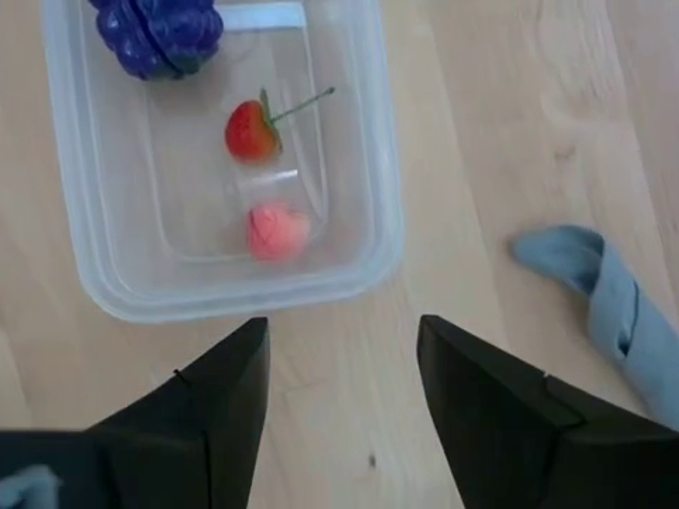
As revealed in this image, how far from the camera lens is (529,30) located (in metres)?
0.238

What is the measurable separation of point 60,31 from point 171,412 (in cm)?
21.6

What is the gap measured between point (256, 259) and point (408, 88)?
0.364ft

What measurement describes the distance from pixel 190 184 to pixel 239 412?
158mm

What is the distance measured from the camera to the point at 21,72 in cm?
19.9

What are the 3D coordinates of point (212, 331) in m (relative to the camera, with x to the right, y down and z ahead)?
(-0.060, 0.036, 0.212)

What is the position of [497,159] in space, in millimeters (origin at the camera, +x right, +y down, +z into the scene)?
(77, -47, 234)

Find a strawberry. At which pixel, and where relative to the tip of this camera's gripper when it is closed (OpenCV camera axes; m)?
(252,130), offset (-0.040, -0.074, 0.092)

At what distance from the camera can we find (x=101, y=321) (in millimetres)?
204

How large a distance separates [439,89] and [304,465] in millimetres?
194

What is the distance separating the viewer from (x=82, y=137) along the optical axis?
0.202m

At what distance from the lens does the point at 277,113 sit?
0.216 metres

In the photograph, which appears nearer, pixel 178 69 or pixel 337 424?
pixel 178 69

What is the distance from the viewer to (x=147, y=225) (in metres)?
0.207

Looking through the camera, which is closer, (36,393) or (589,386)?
(36,393)

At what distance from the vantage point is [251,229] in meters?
0.202

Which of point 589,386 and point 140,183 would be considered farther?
point 589,386

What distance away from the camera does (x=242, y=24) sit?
0.701ft
